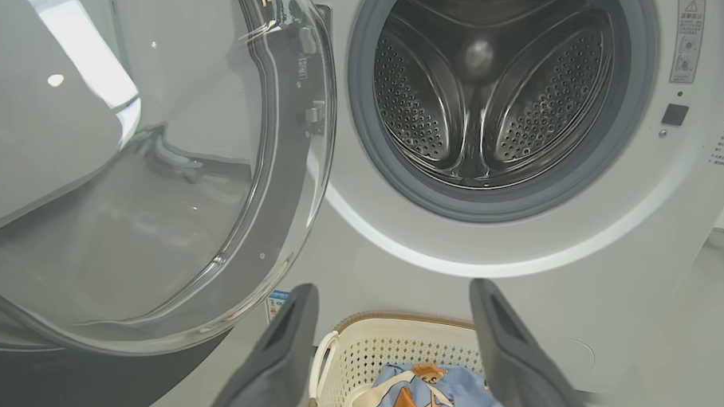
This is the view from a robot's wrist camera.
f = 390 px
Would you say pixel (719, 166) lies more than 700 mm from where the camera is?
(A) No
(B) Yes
A
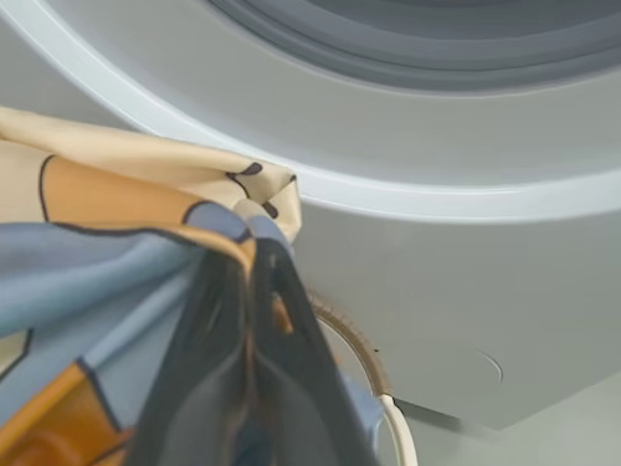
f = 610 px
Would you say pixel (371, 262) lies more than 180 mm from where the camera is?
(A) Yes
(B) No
A
